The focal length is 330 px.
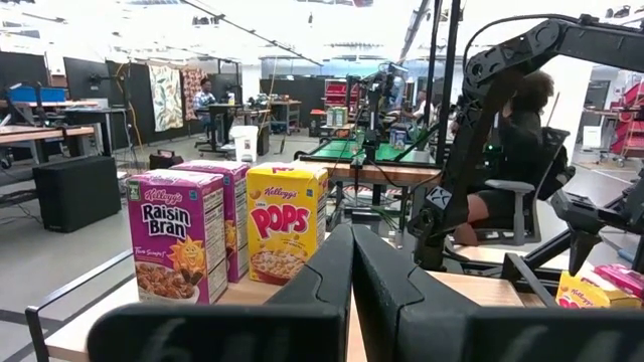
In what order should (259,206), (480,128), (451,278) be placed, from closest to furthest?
(259,206) → (451,278) → (480,128)

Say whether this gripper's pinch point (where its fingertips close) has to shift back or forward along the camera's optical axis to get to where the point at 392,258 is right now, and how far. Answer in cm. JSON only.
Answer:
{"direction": "back", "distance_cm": 3.2}

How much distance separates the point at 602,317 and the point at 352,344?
26.4cm

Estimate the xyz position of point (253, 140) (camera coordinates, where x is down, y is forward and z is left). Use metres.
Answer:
(-0.670, 5.041, 1.103)

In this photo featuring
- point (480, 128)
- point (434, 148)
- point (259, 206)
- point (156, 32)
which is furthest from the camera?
point (156, 32)

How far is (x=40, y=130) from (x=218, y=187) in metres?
3.657

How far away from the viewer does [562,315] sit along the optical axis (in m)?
0.035

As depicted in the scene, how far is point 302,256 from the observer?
32.8 cm

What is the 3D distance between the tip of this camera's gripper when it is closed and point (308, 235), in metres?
0.217

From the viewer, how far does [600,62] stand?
0.389m

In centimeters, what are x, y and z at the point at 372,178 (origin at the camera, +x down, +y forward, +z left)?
(-2.5, 160.2, -23.7)

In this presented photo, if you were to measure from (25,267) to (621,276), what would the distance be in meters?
3.084

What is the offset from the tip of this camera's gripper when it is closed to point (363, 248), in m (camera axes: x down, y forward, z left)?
(-0.002, -0.025, 0.000)

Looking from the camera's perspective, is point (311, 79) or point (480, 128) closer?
point (480, 128)

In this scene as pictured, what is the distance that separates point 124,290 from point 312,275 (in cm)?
33.9

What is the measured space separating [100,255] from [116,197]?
1.017 m

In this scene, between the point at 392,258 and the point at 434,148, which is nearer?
the point at 392,258

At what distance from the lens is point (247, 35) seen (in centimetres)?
482.1

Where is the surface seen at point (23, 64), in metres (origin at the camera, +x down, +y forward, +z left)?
(-1.269, 3.448, 3.212)

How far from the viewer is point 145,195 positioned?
282 mm

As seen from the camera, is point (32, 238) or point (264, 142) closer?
point (32, 238)

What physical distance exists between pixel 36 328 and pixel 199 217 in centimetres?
14.7

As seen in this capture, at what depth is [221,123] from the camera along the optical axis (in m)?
5.091

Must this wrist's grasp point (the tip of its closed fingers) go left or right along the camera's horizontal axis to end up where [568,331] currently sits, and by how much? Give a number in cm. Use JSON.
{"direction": "right", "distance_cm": 1.7}

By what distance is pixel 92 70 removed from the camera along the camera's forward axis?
11.640 ft

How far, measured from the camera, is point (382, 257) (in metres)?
0.079

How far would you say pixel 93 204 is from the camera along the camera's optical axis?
9.912 feet
